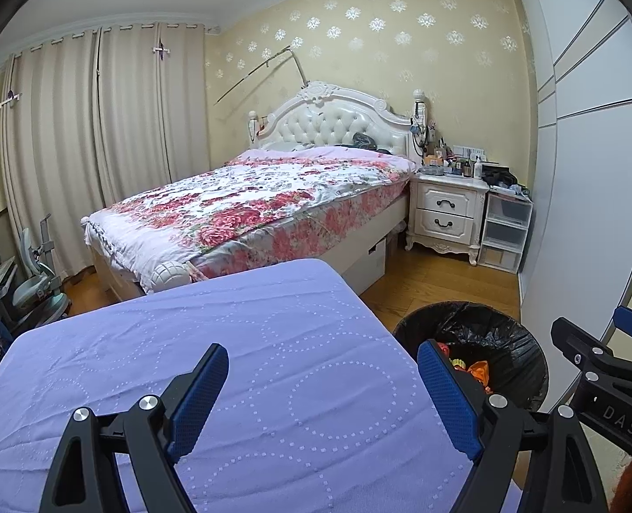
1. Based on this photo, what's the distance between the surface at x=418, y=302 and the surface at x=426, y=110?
Around 146.0 cm.
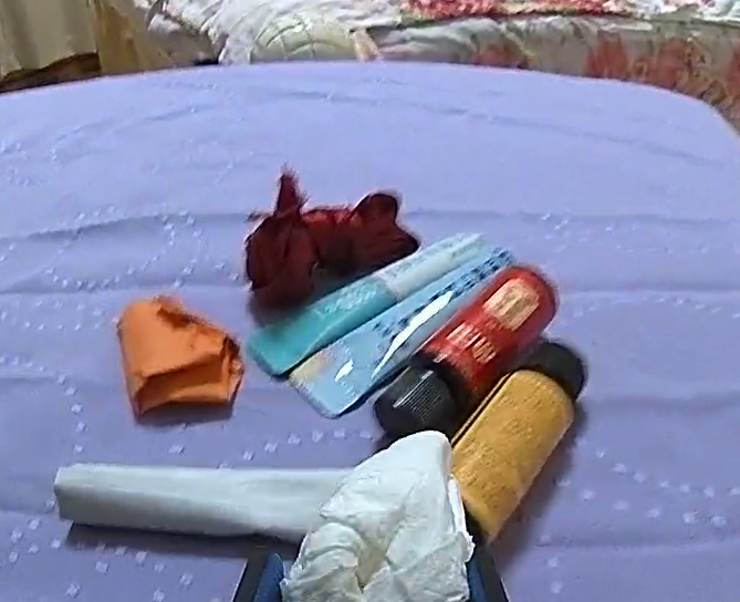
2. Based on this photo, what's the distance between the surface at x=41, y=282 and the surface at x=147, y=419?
Around 10.5 cm.
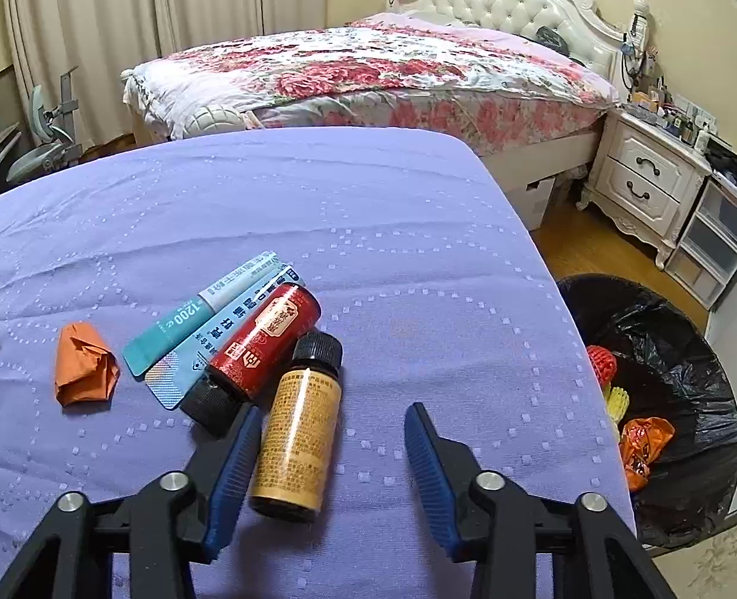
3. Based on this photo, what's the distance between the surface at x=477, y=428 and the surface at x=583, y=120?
Around 146.1 cm.
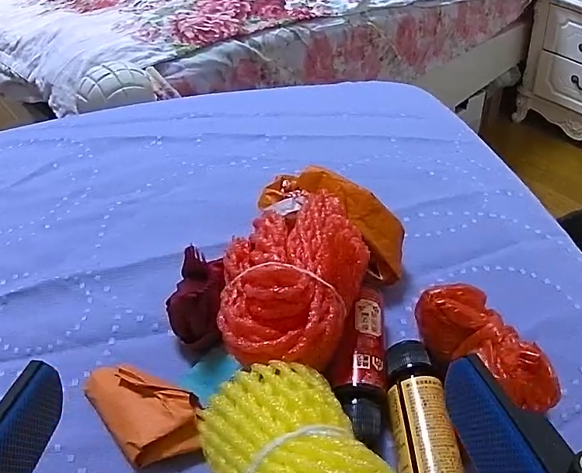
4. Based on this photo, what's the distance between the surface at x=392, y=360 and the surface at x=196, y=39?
Around 53.2 cm.
